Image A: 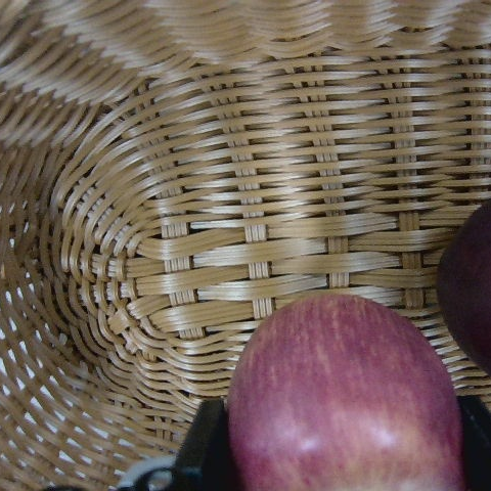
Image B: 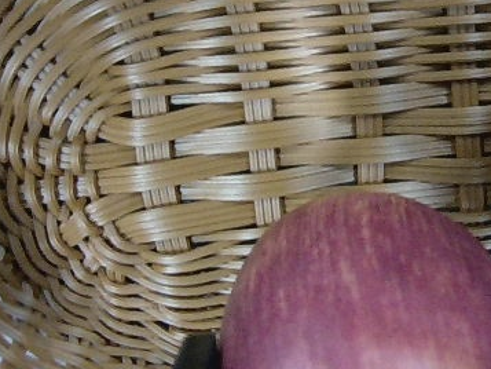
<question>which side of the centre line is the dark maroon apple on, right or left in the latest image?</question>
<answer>Right.</answer>
